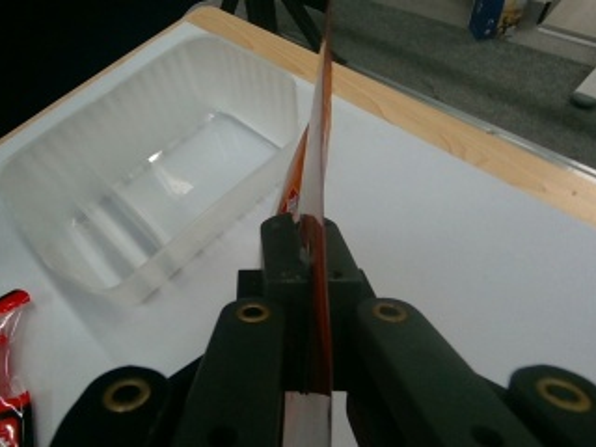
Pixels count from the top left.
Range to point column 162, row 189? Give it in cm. 39.7 cm
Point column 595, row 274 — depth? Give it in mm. 323 mm
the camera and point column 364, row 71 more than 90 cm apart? yes
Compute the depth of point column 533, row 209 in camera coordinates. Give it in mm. 356 mm
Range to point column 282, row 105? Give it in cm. 38.2 cm
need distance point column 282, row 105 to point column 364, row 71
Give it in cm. 116.2 cm
